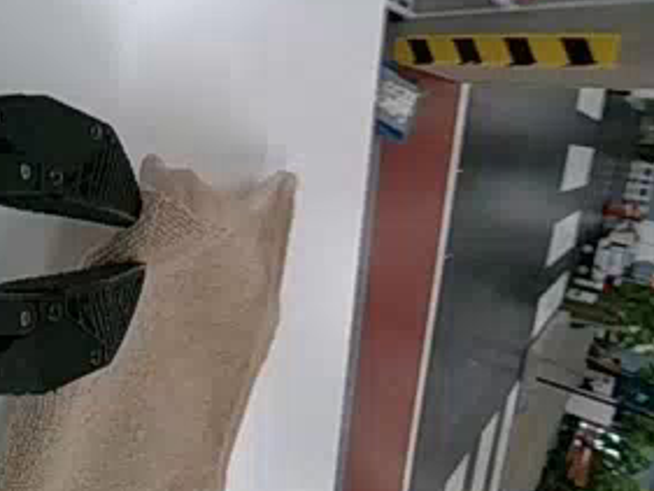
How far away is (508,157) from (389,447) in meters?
2.29

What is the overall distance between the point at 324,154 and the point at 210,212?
5.27 inches

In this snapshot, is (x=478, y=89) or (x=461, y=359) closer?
(x=478, y=89)

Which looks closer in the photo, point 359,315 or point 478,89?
point 359,315

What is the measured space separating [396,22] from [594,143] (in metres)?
6.57

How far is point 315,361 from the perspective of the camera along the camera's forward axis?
43.1 centimetres

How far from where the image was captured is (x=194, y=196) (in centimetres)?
26.6

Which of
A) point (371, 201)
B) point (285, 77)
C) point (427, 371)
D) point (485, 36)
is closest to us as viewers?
point (285, 77)

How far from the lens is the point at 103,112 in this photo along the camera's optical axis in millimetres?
229

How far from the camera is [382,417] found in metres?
2.86

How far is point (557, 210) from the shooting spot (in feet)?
20.03

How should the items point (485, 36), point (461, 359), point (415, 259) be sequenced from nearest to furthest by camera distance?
point (485, 36) → point (415, 259) → point (461, 359)

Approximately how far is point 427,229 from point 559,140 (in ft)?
10.94

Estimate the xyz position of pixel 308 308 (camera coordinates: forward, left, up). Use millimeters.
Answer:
(405, 15, -50)

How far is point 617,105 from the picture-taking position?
868.5 centimetres

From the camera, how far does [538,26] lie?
5.709 ft

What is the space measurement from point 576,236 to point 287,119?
8.42 m

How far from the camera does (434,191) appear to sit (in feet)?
9.10

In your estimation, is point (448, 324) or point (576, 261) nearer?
point (448, 324)

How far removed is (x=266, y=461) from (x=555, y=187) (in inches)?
235.28

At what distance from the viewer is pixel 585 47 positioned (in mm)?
1679

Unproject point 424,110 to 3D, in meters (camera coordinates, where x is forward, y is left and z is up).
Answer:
(2.461, -0.474, 0.657)

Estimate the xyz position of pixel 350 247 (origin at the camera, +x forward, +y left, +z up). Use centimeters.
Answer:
(43.7, -2.0, -0.2)
